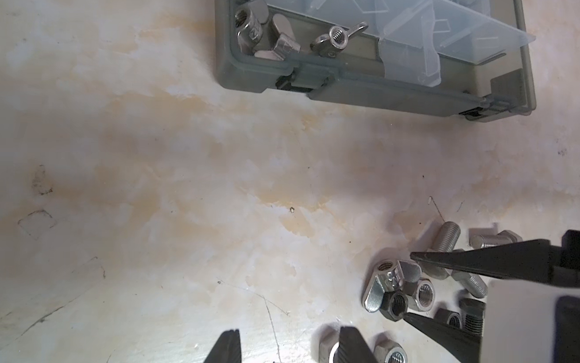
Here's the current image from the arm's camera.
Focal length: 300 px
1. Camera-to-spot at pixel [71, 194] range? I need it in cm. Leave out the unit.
15.5
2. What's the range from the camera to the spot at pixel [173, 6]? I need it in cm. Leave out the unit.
18.9
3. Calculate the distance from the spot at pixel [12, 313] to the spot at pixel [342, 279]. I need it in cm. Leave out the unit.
19.3
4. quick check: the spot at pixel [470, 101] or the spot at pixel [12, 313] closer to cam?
spot at pixel [12, 313]
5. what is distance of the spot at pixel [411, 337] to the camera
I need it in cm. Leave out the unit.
25.1
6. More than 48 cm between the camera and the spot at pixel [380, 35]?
No
